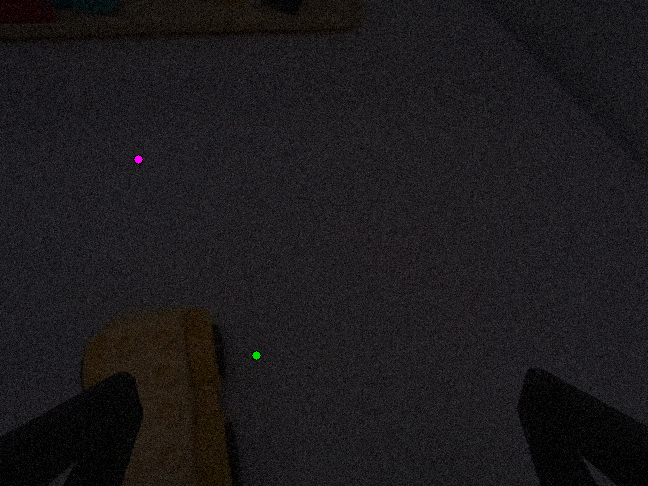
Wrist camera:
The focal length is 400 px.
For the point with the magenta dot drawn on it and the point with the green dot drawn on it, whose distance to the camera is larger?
The point with the magenta dot drawn on it.
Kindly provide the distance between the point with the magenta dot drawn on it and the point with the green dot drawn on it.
Roughly 16.8 cm.
